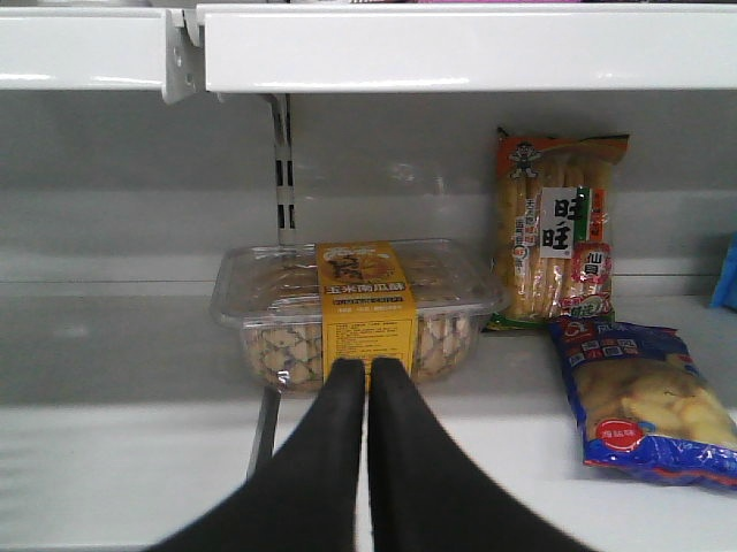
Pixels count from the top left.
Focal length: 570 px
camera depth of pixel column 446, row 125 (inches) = 23
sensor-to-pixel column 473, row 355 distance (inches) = 21
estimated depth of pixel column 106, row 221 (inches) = 24
